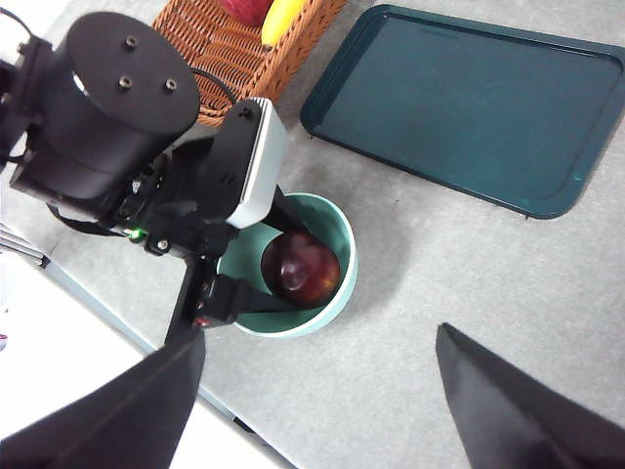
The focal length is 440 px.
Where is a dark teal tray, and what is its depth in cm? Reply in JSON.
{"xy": [502, 114], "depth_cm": 37.9}
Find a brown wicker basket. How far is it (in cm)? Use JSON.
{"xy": [220, 46], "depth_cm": 53.2}
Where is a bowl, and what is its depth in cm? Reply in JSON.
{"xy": [324, 219], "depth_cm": 35.9}
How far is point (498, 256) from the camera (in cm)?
34.0
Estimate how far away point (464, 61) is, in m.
0.412
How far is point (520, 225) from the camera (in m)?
0.343
